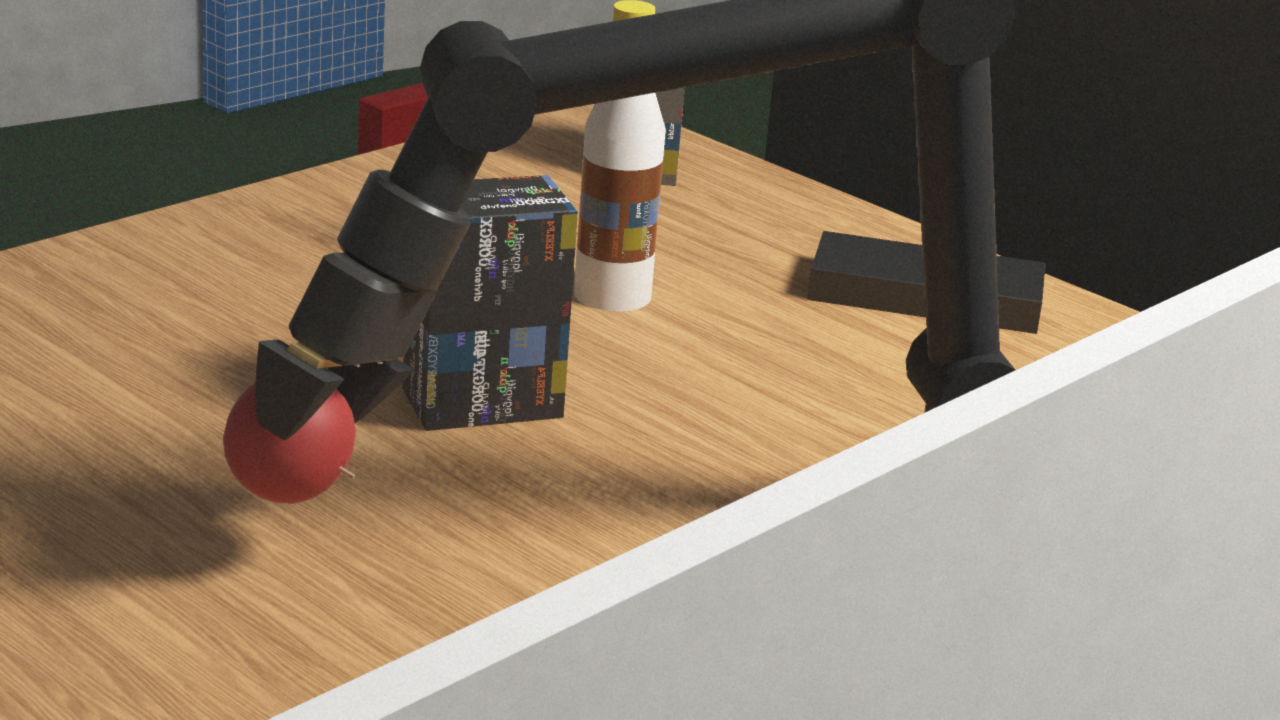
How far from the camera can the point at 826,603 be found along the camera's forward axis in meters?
0.81

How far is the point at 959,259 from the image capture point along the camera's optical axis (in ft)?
4.46

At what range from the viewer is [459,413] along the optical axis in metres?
1.53

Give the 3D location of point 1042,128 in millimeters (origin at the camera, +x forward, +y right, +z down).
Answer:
(2161, 383, -221)

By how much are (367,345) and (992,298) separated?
382 millimetres

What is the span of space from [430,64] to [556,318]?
280 mm

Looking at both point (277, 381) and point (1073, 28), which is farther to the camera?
point (1073, 28)

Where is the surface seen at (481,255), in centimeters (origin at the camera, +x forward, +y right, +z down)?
(148.5, -10.4, -6.8)

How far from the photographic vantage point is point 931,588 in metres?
0.86

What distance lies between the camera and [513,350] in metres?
1.52

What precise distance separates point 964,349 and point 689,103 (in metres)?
3.52

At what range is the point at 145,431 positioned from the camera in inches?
59.08

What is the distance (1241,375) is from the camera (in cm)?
99.9

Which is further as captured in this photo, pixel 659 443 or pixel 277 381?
pixel 659 443

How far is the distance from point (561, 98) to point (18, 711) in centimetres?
44.8

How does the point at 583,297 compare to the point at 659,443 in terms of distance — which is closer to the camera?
the point at 659,443

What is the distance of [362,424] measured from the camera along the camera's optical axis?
1.53m
